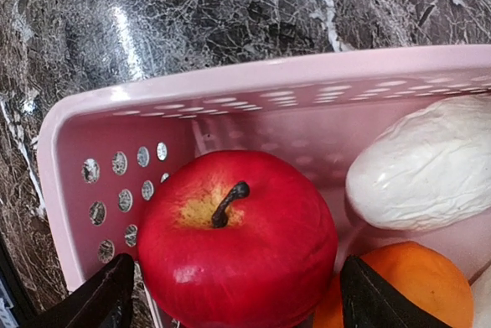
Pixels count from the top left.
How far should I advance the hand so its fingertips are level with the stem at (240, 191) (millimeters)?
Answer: 9mm
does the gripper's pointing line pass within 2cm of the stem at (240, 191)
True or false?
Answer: false
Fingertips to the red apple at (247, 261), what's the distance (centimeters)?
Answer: 2.2cm
